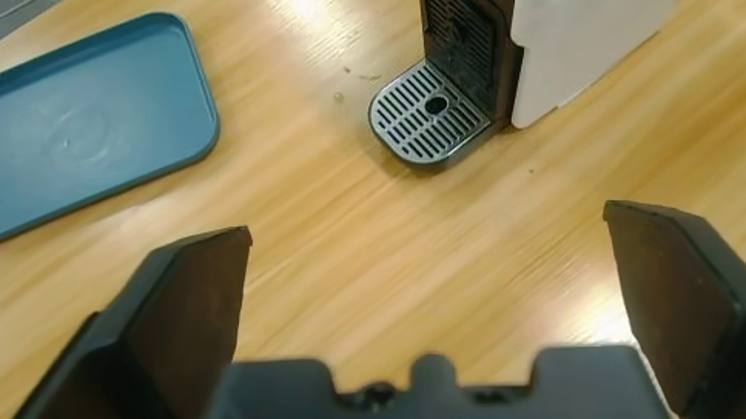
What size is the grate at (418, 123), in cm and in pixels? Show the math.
Physical size ≈ 7.4 cm
Edge pixels: (392, 150), (455, 87)
Size in the image = √((455 - 392)² + (150 - 87)²) = 89 px
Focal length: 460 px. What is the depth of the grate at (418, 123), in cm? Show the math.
Depth = focal length × physical size / size in the image = 460 × 7.4 / 89 = 38.2 cm
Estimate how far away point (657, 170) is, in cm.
36.4
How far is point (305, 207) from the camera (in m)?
0.370
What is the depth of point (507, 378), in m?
0.321
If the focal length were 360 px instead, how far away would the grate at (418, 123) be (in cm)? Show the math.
Depth = focal length × physical size / size in the image = 360 × 7.4 / 89 = 29.9 cm
